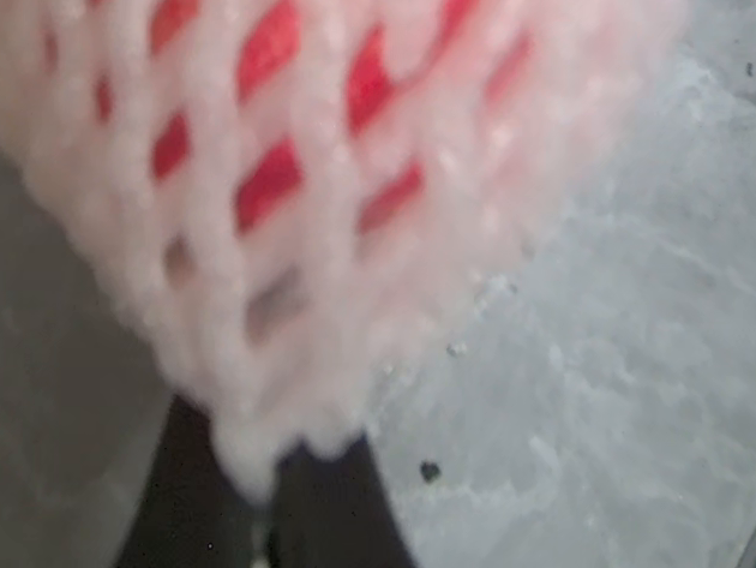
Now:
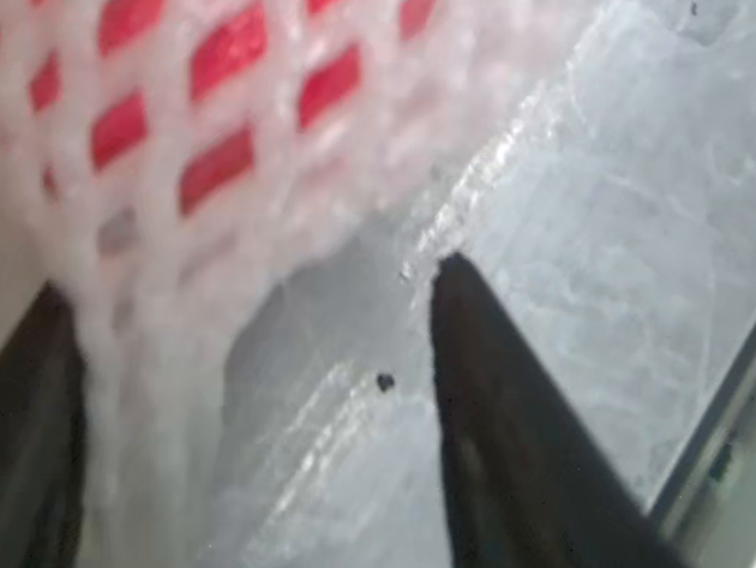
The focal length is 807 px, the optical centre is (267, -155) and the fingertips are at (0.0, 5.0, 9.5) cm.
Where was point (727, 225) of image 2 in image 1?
out of view
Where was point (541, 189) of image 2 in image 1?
[597, 257]
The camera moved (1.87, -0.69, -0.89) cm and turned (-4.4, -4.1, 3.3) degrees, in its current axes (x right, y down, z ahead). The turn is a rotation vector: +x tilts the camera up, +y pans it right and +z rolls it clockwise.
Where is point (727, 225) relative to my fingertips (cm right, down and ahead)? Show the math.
In image 1: out of view, so can't triangulate
Estimated depth ≈ 14.2 cm
Right of the camera ≈ 8.1 cm
Down from the camera ≈ 6.3 cm
Offset = (right, down, depth) - fingertips = (8.1, 6.3, 14.2) - (0.0, 5.0, 9.5) = (8.1, 1.3, 4.7) cm
Is that point where the fingertips would close? no
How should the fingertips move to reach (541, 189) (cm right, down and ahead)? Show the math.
In image 1: (597, 257)
Lens distortion: small
Corrected for the turn = (597, 257) rotated by (4.4, 4.1, -3.3) degrees = (675, 173)
Parallax in x = 675 - 541 = 134 px
Pixels from centre = 675 - 267 = 408 px
Depth = (focal length * move right - pixels from centre * move ahead) / parallax = (807 * 1.87 - 408 * (-0.89)) / 134 = (1509.09 - (-363.12)) / 134 = 1872.21 / 134 = 14.0 cm
Right of the camera ≈ 4.8 cm
Down from the camera ≈ 5.6 cm
Offset = (right, down, depth) - fingertips = (4.8, 5.6, 14.0) - (0.0, 5.0, 9.5) = (4.8, 0.6, 4.5) cm
Is that point where the fingertips would close? no
